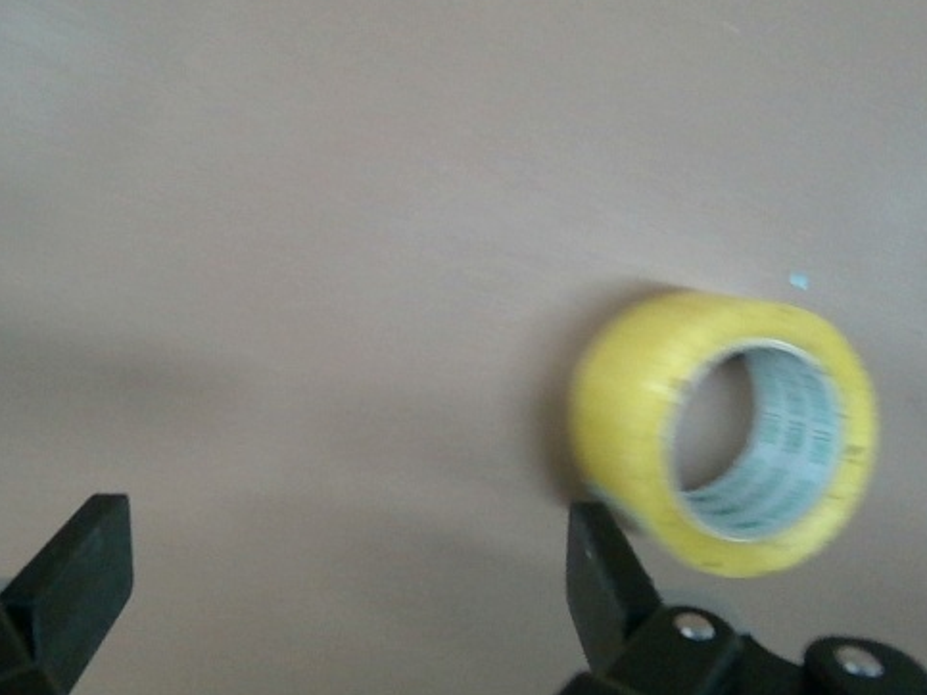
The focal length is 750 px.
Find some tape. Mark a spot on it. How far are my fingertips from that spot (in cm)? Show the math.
Where the fingertips would meet: pixel (350, 541), depth ~ 16.4 cm
Tape: pixel (789, 492), depth ~ 31.0 cm
Forward = object depth - fingertip depth = 31.0 - 16.4 = 14.6 cm
Right of the fingertips ~ 17.5 cm
Down from the fingertips ~ 3.5 cm
Distance = sqrt(forward**2 + right**2 + down**2) = sqrt(14.6**2 + 17.5**2 + 3.5**2) = 23.1 cm
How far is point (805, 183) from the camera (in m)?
0.342
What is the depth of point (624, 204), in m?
0.325
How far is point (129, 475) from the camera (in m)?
0.289
